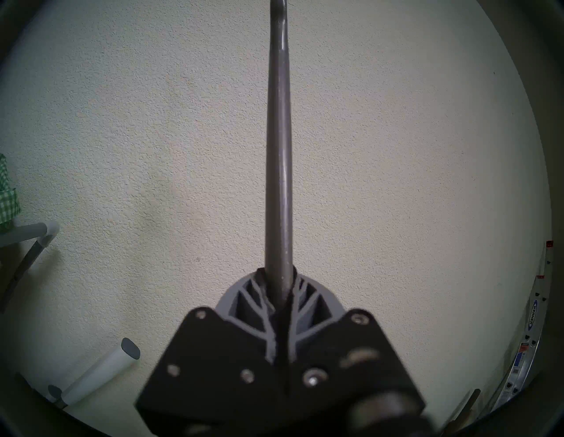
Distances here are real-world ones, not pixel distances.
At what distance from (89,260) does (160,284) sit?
94mm

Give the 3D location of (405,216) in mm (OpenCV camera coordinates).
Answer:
(246, 4, 399)

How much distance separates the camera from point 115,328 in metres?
0.242

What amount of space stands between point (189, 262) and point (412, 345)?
1.635ft

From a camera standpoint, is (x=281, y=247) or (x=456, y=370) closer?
(x=281, y=247)

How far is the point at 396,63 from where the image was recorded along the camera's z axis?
39.4 centimetres

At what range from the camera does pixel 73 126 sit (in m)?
0.220

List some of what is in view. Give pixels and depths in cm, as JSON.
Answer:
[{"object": "wall", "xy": [122, 122], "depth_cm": 24.3}]

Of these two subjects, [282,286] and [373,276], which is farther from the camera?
[373,276]

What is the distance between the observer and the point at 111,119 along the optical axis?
238mm

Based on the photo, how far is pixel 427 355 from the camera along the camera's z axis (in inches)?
17.55

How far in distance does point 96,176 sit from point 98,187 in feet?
0.045

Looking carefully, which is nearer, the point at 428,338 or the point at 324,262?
the point at 324,262

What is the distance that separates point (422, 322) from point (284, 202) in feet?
1.692

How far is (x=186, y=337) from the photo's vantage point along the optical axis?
0.065m

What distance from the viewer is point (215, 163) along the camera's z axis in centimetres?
28.6

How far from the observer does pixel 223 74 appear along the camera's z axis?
11.26 inches

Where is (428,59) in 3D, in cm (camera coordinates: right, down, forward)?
(36.3, -37.7, 43.1)
